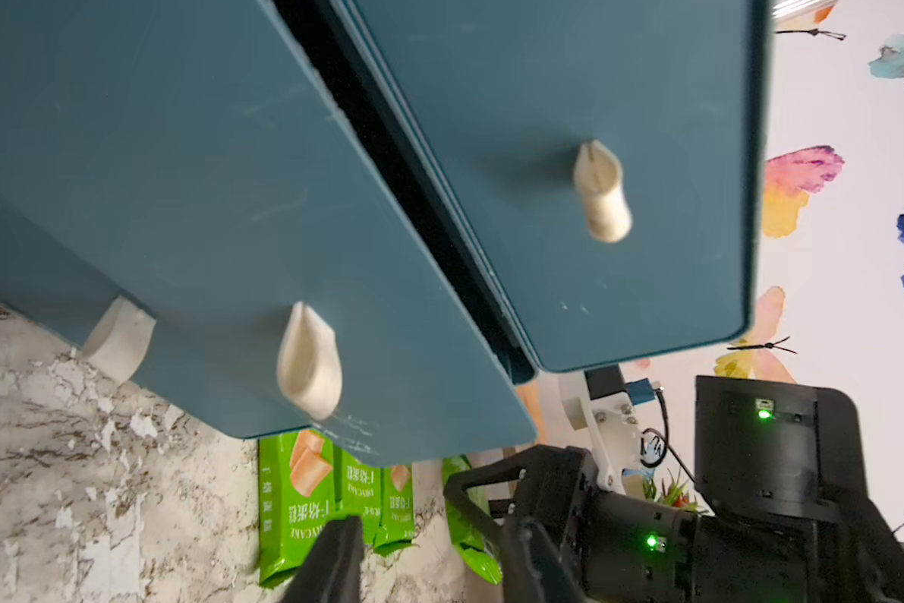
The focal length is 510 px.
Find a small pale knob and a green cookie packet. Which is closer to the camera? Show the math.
Small pale knob: pixel (598, 165), depth ~ 11.0 cm
Green cookie packet: pixel (294, 456), depth ~ 26.3 cm
Comparison: 11.0 < 26.3
Answer: small pale knob
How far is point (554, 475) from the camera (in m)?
0.285
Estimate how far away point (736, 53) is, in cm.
10.2
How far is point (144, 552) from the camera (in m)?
0.194
